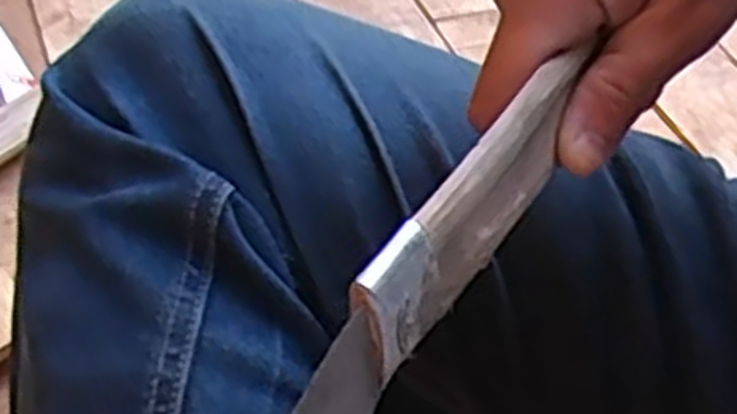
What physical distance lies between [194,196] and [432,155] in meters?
0.081

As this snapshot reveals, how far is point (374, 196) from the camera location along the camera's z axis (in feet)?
1.112

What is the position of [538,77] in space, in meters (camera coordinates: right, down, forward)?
(0.046, -0.035, 0.282)

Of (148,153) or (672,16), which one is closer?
(672,16)

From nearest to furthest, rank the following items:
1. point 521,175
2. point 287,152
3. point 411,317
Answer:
point 411,317 < point 521,175 < point 287,152

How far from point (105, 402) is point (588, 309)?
15.3 centimetres

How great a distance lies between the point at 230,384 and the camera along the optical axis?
31.1cm

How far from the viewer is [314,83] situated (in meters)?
0.358

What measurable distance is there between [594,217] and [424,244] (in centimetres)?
12.5

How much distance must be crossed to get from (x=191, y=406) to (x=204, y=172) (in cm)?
7.4

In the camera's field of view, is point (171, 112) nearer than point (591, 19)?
No

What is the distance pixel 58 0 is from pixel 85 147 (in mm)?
399

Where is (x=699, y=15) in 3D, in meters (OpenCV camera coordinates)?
(0.090, -0.052, 0.288)

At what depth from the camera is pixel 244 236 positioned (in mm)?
325

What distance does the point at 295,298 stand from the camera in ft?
1.084

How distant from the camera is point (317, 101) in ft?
1.158

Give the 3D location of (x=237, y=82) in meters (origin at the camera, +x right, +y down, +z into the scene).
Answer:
(-0.045, -0.043, 0.354)

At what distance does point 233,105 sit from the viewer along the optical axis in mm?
352

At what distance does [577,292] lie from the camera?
0.337m

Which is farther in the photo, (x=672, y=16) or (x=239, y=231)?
(x=239, y=231)

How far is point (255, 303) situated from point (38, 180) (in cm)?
9.9

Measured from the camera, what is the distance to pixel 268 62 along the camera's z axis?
1.182 feet

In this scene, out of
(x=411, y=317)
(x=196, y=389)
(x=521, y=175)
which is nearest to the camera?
(x=411, y=317)
